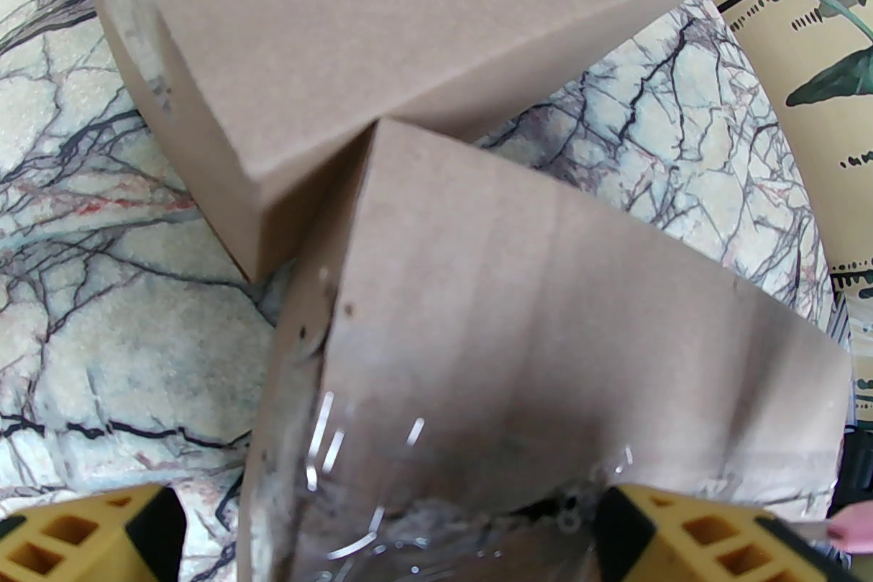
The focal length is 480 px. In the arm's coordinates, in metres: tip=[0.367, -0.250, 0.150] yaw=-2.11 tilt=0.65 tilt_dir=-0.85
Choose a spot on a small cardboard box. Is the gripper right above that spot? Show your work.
Small cardboard box: at (262, 47)
Going straight down, the gripper lands at: (366, 503)
Gap right in the picture ≈ -0.024 m
Gap up in the picture ≈ 0.080 m
Picture right, in the arm's axes = (cos(yaw), sin(yaw)) = (cos(-2.11), sin(-2.11)) = (-0.513, -0.858)
Picture up, in the arm's axes = (-sin(yaw), cos(yaw)) = (0.858, -0.513)
Move = gap right × picture right + gap up × picture up = -0.024 × (-0.513, -0.858) + 0.080 × (0.858, -0.513) = (0.081, -0.020) m
New position = tip + move = (0.367, -0.250) + (0.081, -0.020) = (0.448, -0.270) m
Length of the move = √(0.081² + (-0.020)²) = 0.083 m
Lined up (within 0.02 m)? 0.083 ≥ 0.02, so no
